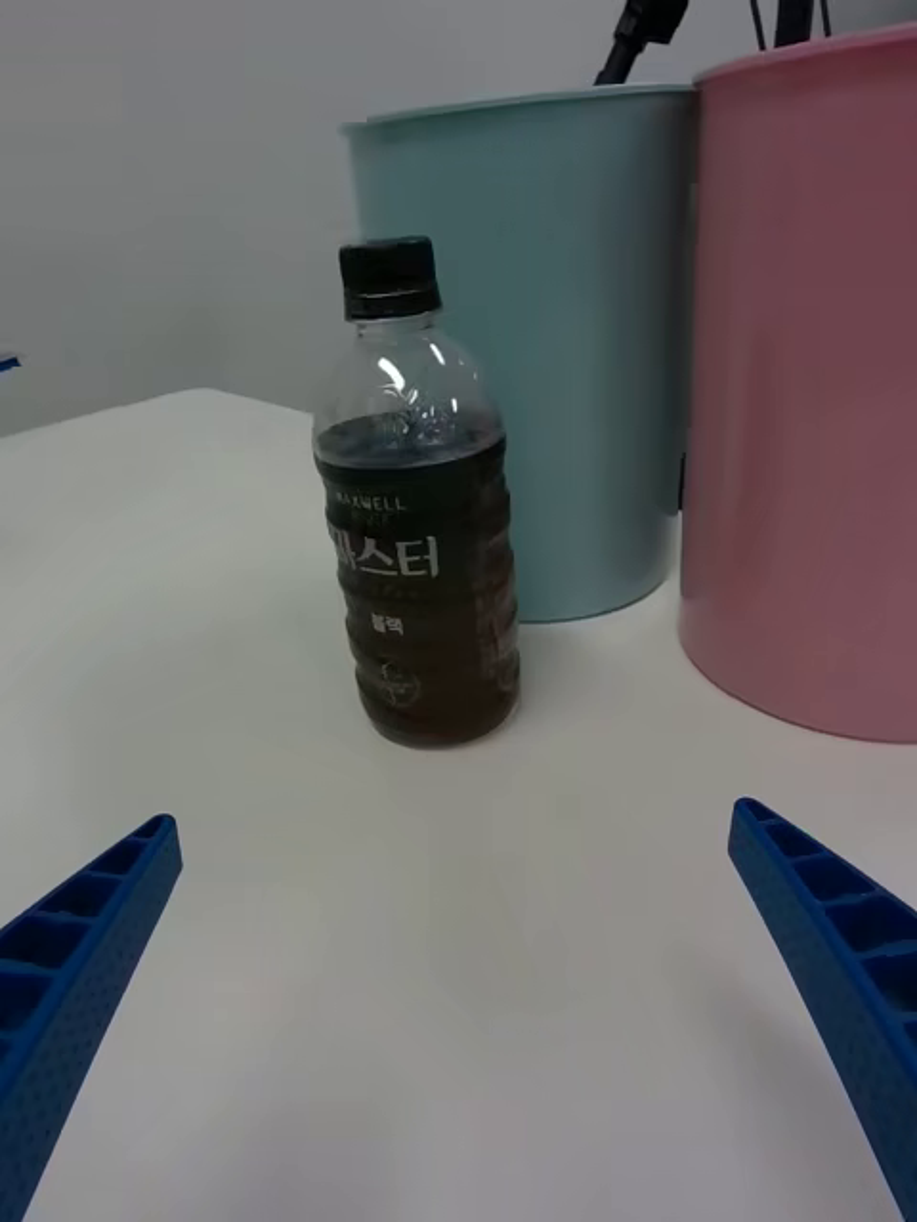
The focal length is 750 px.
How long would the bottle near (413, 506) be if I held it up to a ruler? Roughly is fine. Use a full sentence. The longest measurement of the bottle near (413, 506) is around 7 inches.
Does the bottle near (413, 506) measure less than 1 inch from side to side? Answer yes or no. No.
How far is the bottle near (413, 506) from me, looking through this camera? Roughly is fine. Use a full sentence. The bottle near (413, 506) sits 10 inches from the camera.
